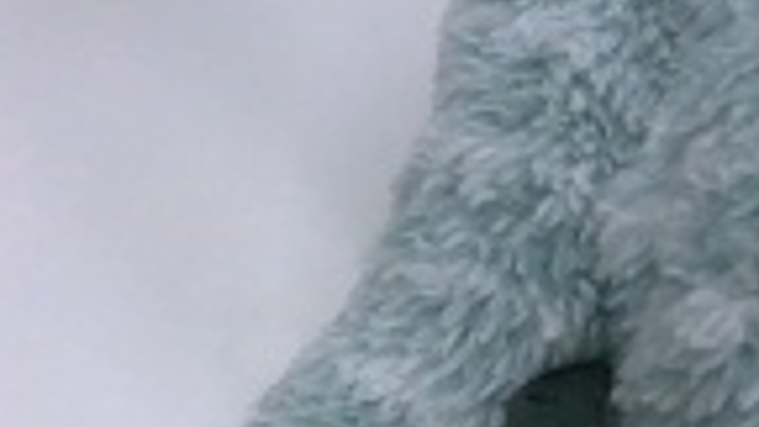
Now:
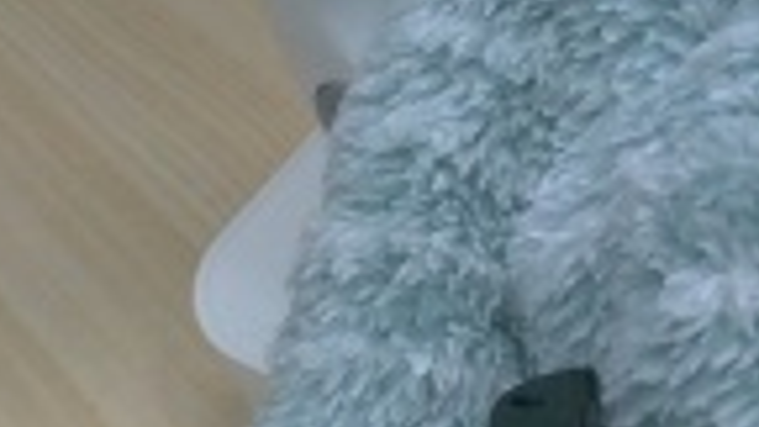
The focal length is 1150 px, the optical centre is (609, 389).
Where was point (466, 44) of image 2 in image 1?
moved
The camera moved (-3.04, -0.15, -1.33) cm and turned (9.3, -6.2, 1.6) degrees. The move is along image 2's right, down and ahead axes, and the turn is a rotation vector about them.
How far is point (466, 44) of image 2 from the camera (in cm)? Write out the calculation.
Same point in image 1: it moved, so can't triangulate
Depth by eye ≈ 10.4 cm
